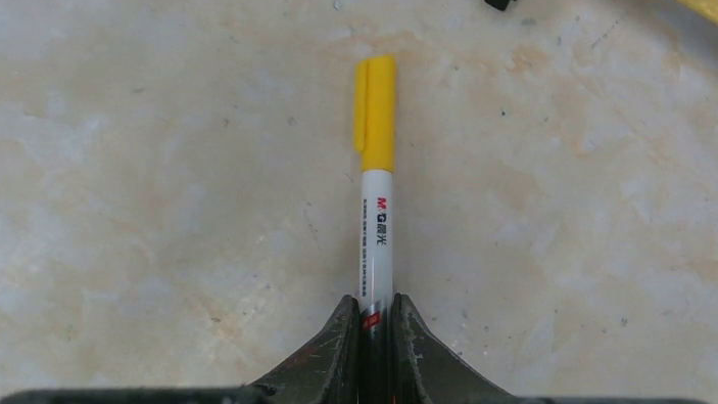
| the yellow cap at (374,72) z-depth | 6 inches |
